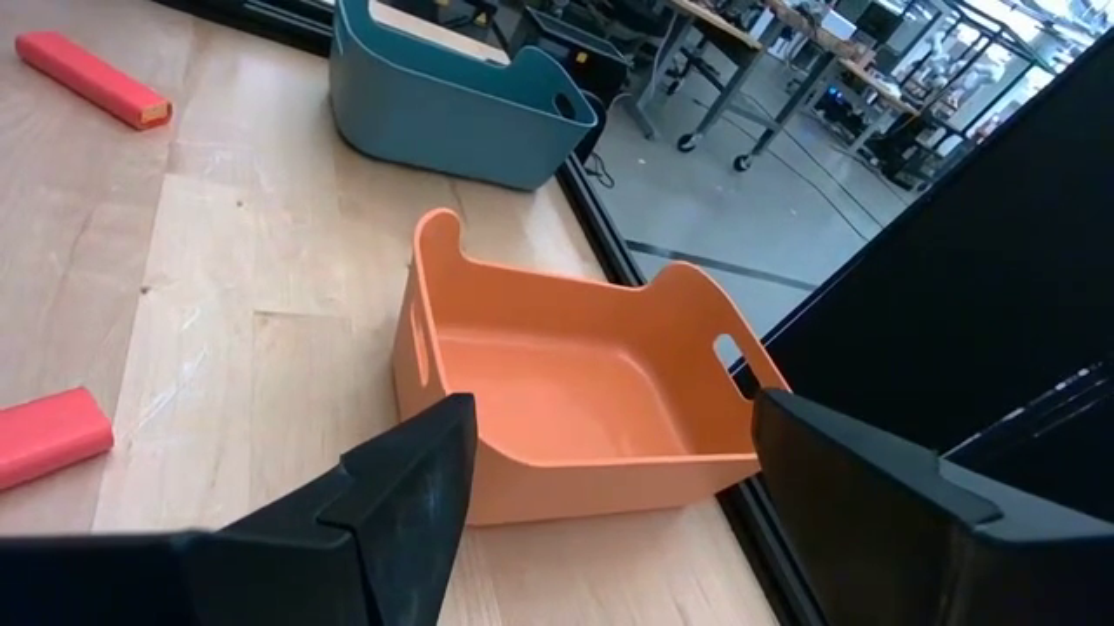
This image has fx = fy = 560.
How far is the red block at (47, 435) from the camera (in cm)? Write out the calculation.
Actual span: about 2.5 cm
Edge pixels: (35, 400), (59, 468)
Span in the image = sqrt((59 - 35)^2 + (468 - 400)^2) = 72 px
Depth = focal length * actual span / span in the image = 560 * 2.5 / 72 = 19.4 cm
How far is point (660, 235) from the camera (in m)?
2.596
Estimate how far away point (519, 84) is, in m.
0.543
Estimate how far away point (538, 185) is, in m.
0.493
